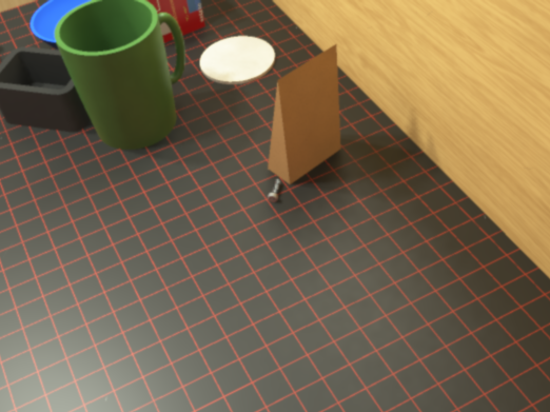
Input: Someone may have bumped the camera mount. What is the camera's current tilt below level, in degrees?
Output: 46°.
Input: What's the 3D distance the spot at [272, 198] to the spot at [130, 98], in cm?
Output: 17.1 centimeters.
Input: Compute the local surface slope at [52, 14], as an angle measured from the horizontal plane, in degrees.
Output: 58°.
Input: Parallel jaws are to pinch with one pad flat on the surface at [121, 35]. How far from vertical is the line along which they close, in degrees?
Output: 87°.
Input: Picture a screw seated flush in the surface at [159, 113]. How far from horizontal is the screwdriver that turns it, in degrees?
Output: 4°.
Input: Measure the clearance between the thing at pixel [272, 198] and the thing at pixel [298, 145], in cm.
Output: 0.6 centimeters.
